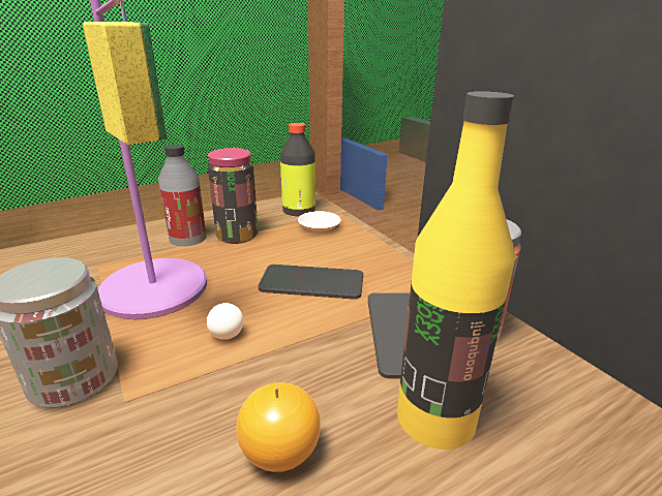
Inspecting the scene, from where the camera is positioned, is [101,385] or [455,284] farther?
[101,385]

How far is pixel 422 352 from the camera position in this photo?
0.362 metres

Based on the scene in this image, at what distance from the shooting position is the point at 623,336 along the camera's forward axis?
0.809m

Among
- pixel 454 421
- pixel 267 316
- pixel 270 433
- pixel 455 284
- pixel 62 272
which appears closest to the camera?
pixel 455 284

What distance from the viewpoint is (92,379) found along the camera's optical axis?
436 millimetres

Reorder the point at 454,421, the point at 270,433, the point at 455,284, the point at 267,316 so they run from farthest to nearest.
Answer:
the point at 267,316
the point at 454,421
the point at 270,433
the point at 455,284

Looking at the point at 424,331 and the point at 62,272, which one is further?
the point at 62,272

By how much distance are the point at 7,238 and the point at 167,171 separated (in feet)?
6.515

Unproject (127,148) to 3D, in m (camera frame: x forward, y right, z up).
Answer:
(0.529, -0.246, 0.121)

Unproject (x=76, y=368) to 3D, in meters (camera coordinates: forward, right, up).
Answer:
(0.418, -0.244, -0.115)

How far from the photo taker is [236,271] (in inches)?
26.57

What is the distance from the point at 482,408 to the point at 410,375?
11.0 centimetres

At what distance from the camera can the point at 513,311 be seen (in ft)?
3.346

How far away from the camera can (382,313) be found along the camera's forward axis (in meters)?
0.566

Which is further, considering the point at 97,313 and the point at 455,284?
the point at 97,313

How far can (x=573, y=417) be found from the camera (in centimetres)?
42.9

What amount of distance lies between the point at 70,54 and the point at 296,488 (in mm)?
2779

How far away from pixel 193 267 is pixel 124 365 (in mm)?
199

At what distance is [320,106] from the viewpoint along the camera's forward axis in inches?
101.50

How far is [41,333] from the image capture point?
389mm

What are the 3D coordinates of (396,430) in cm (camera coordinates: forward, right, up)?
(41.4, 6.2, -17.3)

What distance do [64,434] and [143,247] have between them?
0.826 ft

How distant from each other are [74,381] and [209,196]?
238.5 cm
